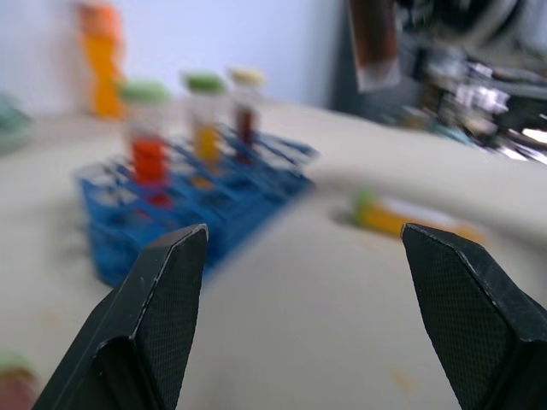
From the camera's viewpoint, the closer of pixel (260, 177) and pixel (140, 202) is pixel (140, 202).
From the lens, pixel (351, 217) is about 0.340m away.
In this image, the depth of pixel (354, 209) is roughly 0.322m.
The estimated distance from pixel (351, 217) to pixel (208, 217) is 0.164m.
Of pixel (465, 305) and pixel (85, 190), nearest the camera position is pixel (465, 305).
